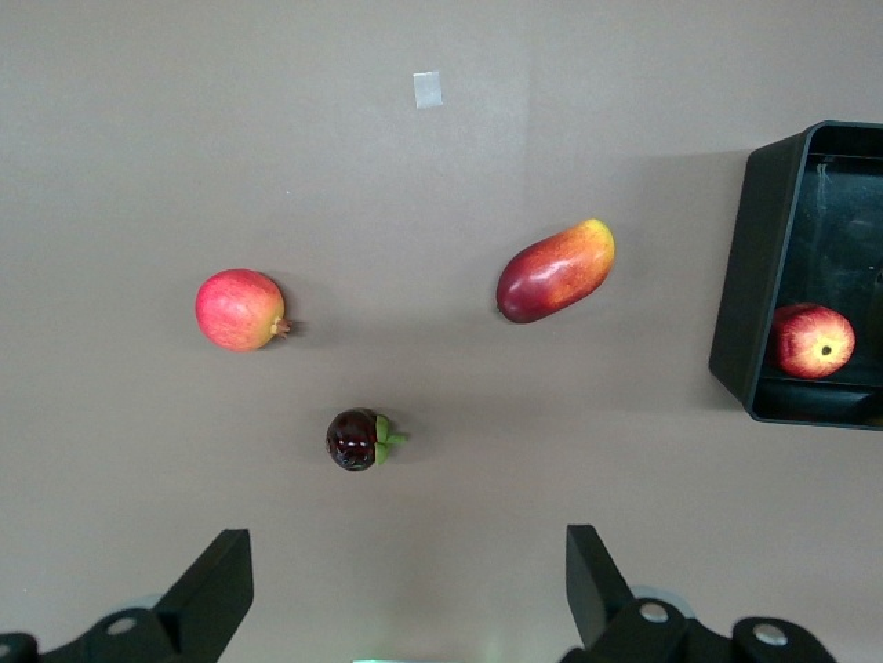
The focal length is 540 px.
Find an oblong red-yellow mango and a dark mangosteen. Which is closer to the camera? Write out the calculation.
Oblong red-yellow mango: pixel (555, 271), depth ≈ 46.9 cm
Dark mangosteen: pixel (355, 438), depth ≈ 52.0 cm
Comparison: 46.9 < 52.0
Closer to the camera: oblong red-yellow mango
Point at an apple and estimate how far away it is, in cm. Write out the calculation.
Location: (811, 341)
Endpoints: (813, 304), (813, 379)
Apparent size = 379 - 304 = 75 px
Real size ≈ 6.8 cm
Distance = focal length * real size / apparent size = 540 * 6.8 / 75 = 49.0 cm
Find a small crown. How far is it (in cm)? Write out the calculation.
Location: (240, 310)
Endpoints: (198, 322), (283, 297)
Apparent size = sqrt((283 - 198)^2 + (322 - 297)^2) = 89 px
Real size ≈ 7.8 cm
Distance = focal length * real size / apparent size = 540 * 7.8 / 89 = 47.3 cm
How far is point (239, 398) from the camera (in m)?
0.569
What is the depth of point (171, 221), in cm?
52.5
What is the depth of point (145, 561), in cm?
62.3
